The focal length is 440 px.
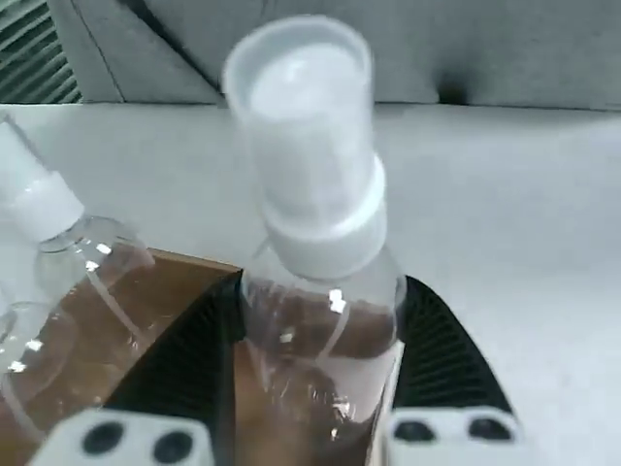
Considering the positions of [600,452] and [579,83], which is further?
[579,83]

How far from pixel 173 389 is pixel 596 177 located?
12.51 inches

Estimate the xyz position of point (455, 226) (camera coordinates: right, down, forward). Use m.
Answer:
(0.088, -0.004, 0.284)

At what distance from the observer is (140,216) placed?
0.32 metres

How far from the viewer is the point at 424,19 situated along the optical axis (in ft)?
0.97

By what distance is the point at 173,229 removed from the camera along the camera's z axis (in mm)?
309

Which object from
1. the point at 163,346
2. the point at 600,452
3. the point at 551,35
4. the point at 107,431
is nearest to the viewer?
the point at 107,431

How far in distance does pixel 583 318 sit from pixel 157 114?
372 mm

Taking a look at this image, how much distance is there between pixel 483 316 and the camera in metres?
0.24

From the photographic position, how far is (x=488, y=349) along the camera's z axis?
225 mm

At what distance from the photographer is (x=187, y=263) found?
0.20m

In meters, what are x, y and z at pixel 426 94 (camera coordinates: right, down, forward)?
(0.086, -0.110, 0.349)

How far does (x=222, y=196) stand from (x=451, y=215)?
16.5 centimetres

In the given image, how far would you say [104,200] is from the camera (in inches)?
13.16

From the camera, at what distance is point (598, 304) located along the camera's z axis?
23.9 cm

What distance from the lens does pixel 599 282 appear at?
9.79 inches

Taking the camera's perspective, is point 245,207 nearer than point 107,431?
No

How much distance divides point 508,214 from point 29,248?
328mm

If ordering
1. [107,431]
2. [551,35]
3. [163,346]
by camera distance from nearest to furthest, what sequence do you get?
[107,431] → [163,346] → [551,35]

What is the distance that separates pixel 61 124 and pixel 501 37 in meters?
0.38

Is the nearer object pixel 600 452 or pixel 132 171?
pixel 600 452

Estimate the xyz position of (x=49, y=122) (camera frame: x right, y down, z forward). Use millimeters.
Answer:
(-252, -103, 409)

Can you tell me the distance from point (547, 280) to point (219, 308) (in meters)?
0.21
